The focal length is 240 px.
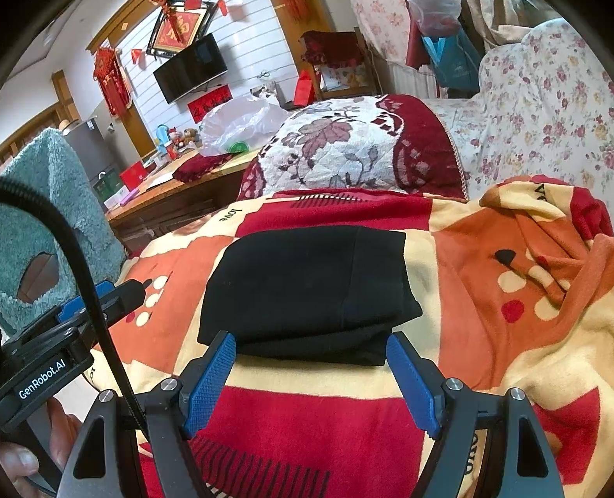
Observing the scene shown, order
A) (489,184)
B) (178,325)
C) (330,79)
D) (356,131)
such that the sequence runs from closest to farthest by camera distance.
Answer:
(178,325), (489,184), (356,131), (330,79)

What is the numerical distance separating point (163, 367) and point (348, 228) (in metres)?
0.30

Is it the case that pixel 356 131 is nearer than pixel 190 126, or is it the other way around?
pixel 356 131

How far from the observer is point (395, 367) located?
9.5 centimetres

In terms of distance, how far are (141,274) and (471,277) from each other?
1.975 ft

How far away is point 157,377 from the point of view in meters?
0.24

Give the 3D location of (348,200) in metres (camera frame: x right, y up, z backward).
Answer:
(0.074, 0.088, -0.419)

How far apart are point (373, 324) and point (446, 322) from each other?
0.10 m

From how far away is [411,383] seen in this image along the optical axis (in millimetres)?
76

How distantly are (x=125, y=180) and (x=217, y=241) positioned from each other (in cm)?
155.9

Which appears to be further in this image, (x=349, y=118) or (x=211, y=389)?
(x=349, y=118)

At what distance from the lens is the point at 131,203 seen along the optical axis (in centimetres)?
103.3

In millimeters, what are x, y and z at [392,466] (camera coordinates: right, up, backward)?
(72, -177, -126)

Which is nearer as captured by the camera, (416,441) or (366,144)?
(416,441)

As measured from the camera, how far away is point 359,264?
228 mm

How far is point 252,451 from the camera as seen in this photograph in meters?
0.16

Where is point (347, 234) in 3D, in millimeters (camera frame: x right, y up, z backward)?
(43, 15, -251)

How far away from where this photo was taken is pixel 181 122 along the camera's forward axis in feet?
6.44

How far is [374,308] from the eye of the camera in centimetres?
18.4

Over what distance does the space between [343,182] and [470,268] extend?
0.31 meters

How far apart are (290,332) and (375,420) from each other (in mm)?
111

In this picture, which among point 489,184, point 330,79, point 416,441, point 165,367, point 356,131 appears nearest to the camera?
point 416,441

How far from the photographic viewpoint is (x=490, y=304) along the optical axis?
207 millimetres
